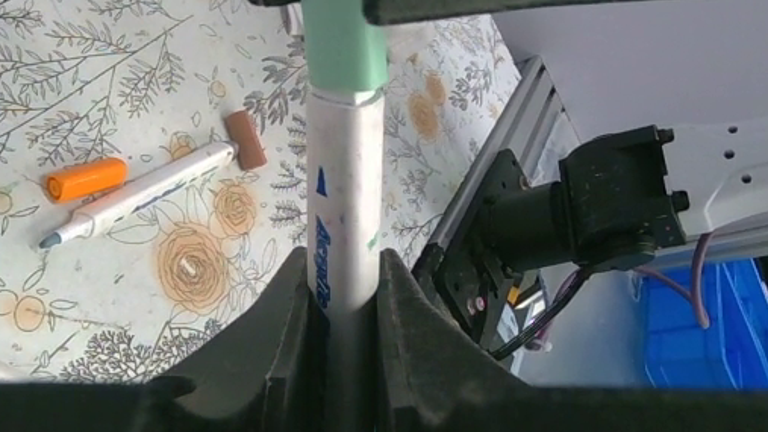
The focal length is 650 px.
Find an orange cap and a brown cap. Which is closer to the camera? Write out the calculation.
Orange cap: at (85, 178), depth: about 25.8 cm
Brown cap: at (244, 140), depth: about 33.9 cm
Compare the depths: 25.8 < 33.9
Closer to the camera: orange cap
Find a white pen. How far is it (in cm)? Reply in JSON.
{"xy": [343, 185], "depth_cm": 10.1}
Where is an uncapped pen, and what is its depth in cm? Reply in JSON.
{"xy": [143, 193], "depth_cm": 27.6}
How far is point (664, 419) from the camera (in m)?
0.03
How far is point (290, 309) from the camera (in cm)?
10.3
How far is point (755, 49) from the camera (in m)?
0.67
